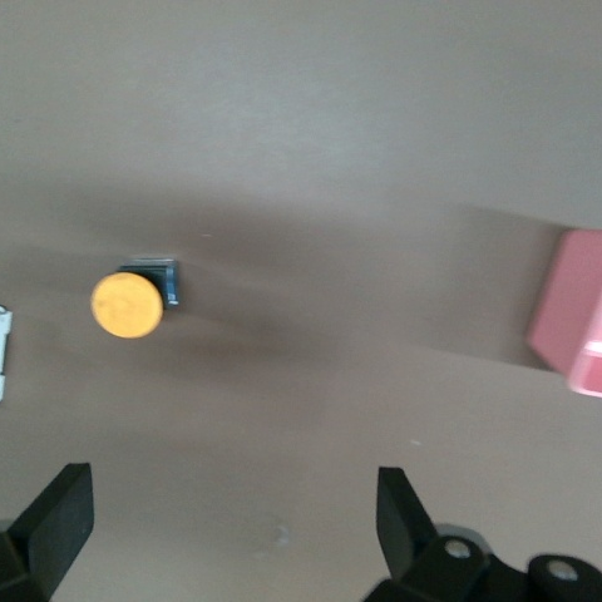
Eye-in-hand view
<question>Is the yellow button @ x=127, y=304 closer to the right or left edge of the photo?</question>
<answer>left</answer>
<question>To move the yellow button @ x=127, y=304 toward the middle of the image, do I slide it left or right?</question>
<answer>right</answer>
